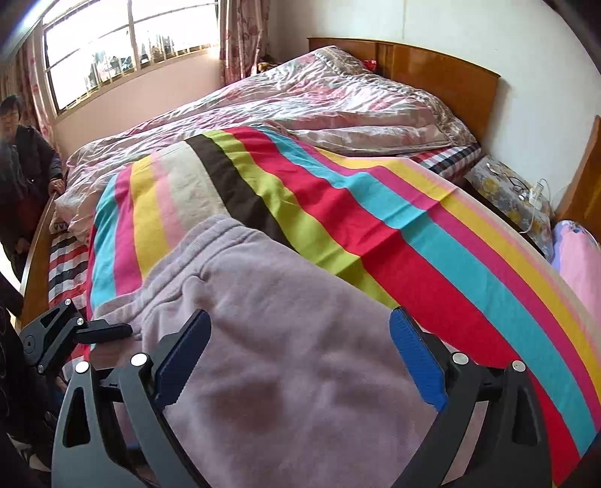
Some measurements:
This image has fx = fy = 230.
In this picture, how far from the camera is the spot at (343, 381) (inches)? 4.5
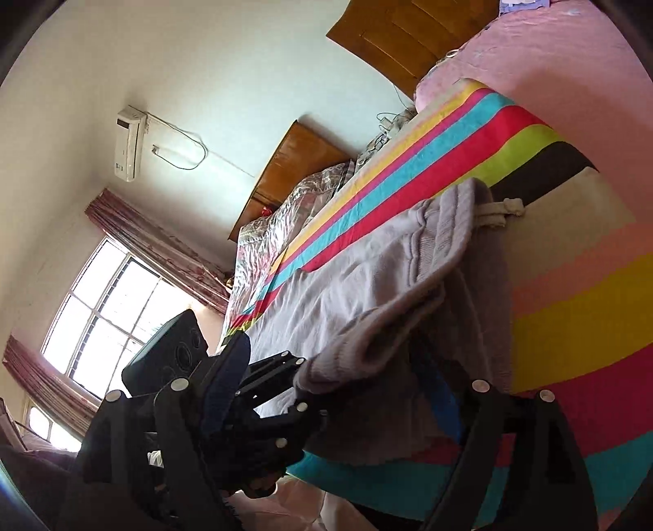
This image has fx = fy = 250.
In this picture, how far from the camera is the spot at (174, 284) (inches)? 94.2
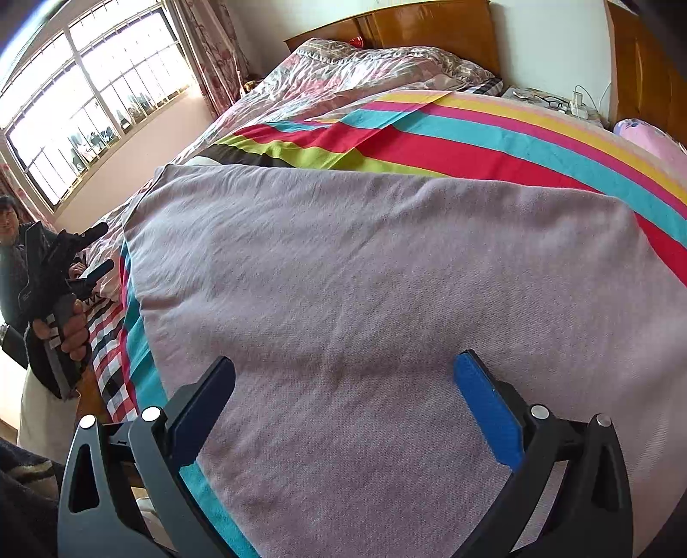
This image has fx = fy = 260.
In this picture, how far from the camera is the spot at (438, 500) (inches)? 3.2
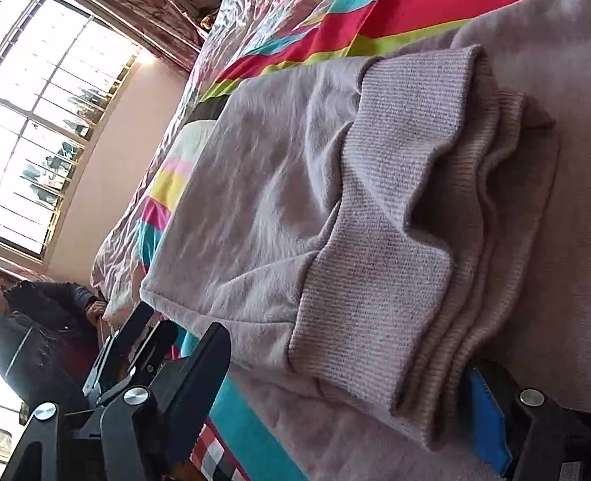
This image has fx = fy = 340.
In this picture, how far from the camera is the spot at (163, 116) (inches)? 79.8
